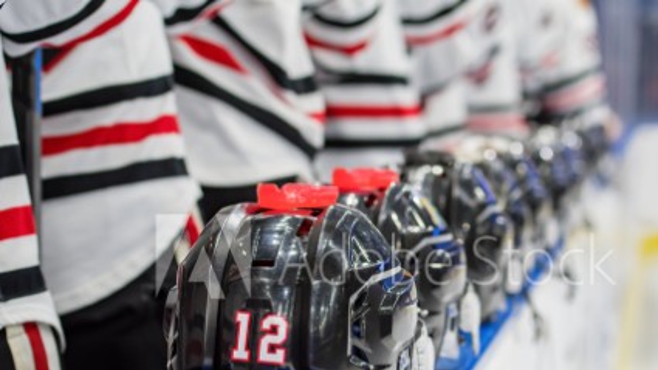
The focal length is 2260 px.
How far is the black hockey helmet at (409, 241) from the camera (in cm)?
228.9
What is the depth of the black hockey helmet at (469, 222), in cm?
254.4
